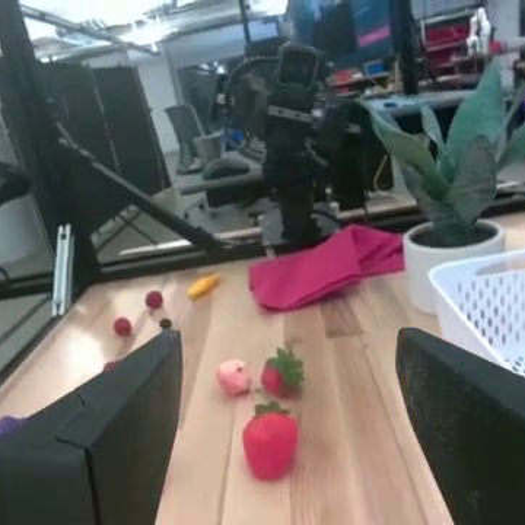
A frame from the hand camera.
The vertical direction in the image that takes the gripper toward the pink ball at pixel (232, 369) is down.
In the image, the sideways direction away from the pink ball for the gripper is right.
